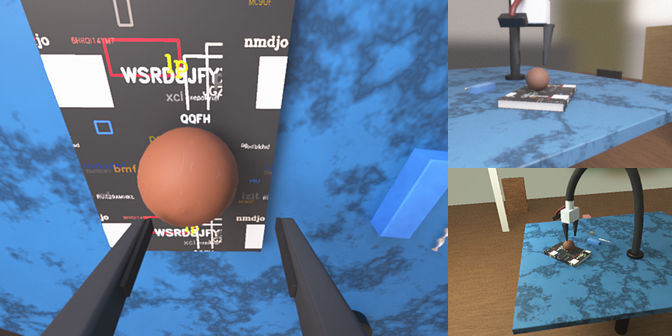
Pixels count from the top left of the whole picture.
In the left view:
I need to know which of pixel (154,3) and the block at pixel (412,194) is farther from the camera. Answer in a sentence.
Of the two, pixel (154,3) and the block at pixel (412,194), the farther is the block at pixel (412,194).
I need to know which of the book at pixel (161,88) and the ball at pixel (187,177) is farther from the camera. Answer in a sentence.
Of the two, the book at pixel (161,88) and the ball at pixel (187,177), the farther is the book.
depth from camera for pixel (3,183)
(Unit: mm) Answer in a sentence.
Pixel (3,183) is at a depth of 232 mm.
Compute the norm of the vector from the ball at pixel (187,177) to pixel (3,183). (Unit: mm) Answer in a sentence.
The 3D distance between the ball at pixel (187,177) and pixel (3,183) comes to 220 mm.
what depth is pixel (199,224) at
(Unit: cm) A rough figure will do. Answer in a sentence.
The range from the camera to pixel (199,224) is 15 cm.
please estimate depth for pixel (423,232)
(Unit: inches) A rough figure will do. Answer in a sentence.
From the viewpoint of this photo, pixel (423,232) is 10 in away.
